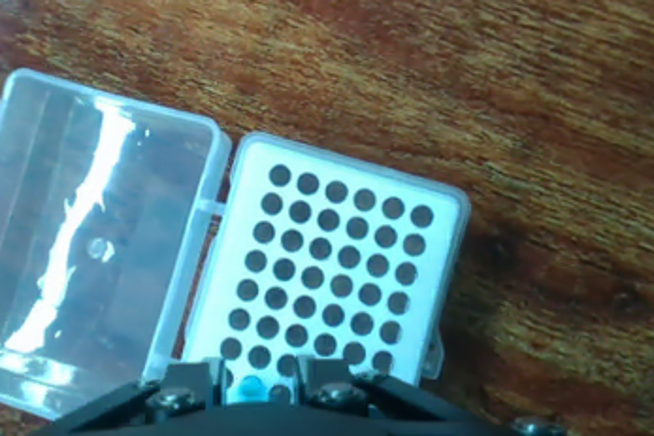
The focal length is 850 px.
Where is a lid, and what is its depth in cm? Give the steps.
Location: (53, 327)
Opposite edges: (29, 410), (118, 97)
Size in the image = √((118 - 29)² + (410 - 97)²) = 325 px
Actual size ≈ 13.1 cm
Distance from the camera = focal length · actual size / size in the image = 850 · 13.1 / 325 = 34.3 cm
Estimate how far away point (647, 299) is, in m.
0.353
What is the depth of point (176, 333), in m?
0.339
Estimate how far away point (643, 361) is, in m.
0.352
